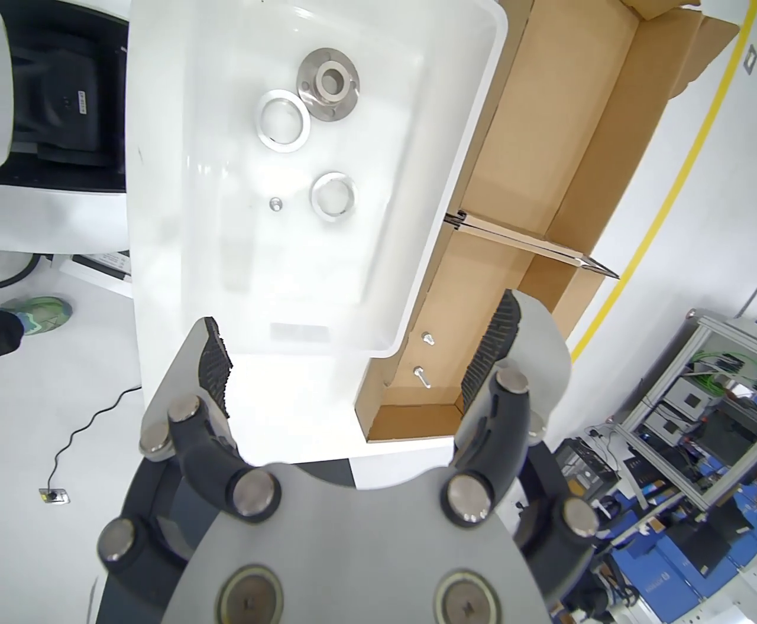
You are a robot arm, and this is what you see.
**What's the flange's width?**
It's about 2.1 inches across.

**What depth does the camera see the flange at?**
Looks like 9.6 inches.

